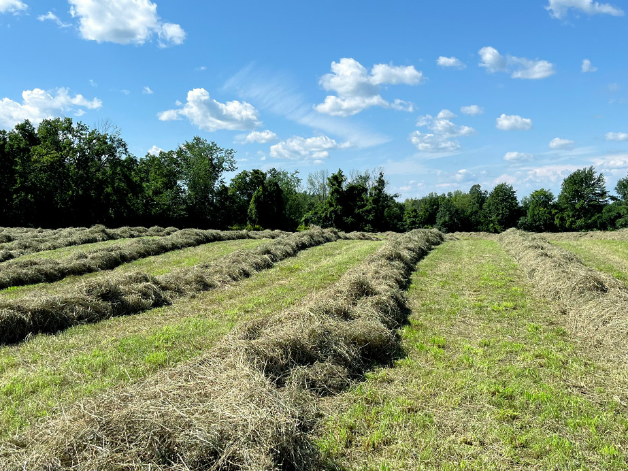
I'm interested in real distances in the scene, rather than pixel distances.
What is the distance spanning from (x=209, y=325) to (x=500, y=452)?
5651 millimetres

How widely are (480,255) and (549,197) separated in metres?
55.8

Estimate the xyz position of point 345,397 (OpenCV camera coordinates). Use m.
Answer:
(0.41, 2.13, 5.17)

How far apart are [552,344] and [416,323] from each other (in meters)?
2.40

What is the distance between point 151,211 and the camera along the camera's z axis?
44.8 m

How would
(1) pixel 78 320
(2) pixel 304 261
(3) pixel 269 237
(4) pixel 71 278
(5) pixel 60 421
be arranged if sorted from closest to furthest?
(5) pixel 60 421 → (1) pixel 78 320 → (4) pixel 71 278 → (2) pixel 304 261 → (3) pixel 269 237

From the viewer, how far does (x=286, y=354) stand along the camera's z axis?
227 inches

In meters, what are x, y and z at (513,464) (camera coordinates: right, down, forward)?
(1.95, 2.26, 3.95)

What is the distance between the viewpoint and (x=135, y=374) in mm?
5547

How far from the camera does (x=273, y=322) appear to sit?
22.4 feet

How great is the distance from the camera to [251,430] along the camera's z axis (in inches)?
139

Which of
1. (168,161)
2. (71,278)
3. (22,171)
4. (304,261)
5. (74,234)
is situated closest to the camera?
(71,278)

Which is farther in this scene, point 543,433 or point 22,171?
point 22,171

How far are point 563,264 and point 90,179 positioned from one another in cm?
4316

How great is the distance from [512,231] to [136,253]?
30.0 meters

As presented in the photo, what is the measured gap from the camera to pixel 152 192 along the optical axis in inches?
1896

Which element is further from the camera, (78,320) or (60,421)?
(78,320)

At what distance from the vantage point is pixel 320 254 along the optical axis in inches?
805

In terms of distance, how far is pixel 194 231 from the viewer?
84.3 ft

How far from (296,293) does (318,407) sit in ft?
20.9

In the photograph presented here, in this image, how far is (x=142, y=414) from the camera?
137 inches

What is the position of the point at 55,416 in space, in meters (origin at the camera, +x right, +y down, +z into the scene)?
(-2.55, 1.78, 3.76)

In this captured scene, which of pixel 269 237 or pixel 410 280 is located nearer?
pixel 410 280
